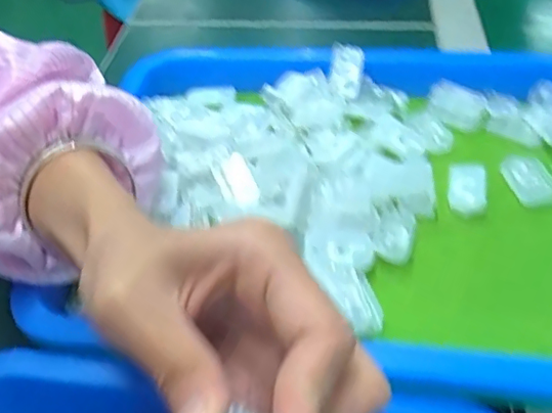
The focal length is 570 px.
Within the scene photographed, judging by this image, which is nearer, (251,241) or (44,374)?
(251,241)

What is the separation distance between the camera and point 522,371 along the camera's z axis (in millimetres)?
244

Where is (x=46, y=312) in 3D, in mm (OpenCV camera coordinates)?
(-114, 53, 279)

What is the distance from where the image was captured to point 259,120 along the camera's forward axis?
0.393 m

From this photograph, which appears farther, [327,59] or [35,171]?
[327,59]

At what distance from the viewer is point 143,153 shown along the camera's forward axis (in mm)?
313

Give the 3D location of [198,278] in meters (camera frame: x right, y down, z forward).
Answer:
(-0.024, 0.022, 0.176)

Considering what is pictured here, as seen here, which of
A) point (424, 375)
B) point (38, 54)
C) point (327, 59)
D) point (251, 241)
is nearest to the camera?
point (251, 241)

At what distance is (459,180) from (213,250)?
22.7 cm

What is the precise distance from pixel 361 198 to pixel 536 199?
0.110 m

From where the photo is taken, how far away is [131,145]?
312 millimetres

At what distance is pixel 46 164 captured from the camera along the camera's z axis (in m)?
0.273

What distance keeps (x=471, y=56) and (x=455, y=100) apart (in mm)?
36

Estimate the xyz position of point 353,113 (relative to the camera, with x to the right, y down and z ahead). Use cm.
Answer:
(5.4, -6.5, 40.2)

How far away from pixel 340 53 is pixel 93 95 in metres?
0.199

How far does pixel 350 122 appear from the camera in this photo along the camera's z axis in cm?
39.5

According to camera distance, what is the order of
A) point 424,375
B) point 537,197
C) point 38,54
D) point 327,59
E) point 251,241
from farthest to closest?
point 327,59, point 537,197, point 38,54, point 424,375, point 251,241

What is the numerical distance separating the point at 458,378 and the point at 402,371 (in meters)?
0.022

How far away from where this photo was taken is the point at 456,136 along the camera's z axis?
39.4 cm

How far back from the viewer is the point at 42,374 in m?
0.264

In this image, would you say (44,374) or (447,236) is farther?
(447,236)

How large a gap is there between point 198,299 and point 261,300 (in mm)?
24

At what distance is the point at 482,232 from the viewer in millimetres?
341
